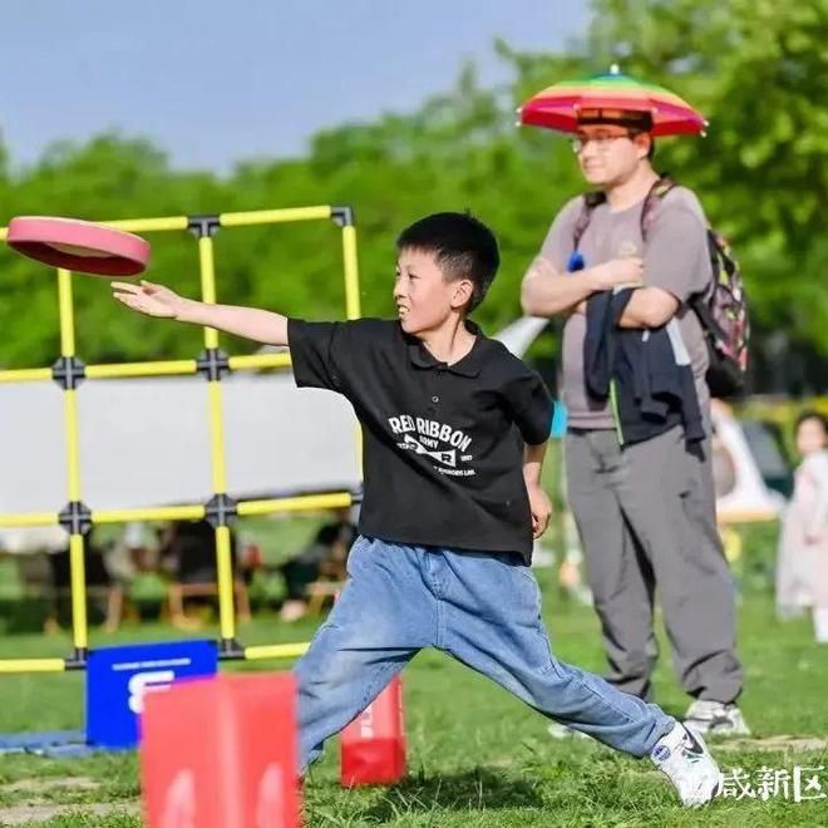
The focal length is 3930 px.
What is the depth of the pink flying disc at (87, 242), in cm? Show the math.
Edges: (7, 232), (150, 259)
Real span ≈ 37.6 cm
Span in pixels = √((150 − 7)² + (259 − 232)²) = 146 px
Depth = focal length × real span ÷ span in pixels = 3930 × 37.6 ÷ 146 = 1012.1 cm
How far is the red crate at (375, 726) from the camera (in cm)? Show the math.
Edges: (395, 678), (398, 781)
Real span ≈ 31.8 cm
Span in pixels = √((398 − 395)² + (781 − 678)²) = 103 px
Depth = focal length × real span ÷ span in pixels = 3930 × 31.8 ÷ 103 = 1213.3 cm
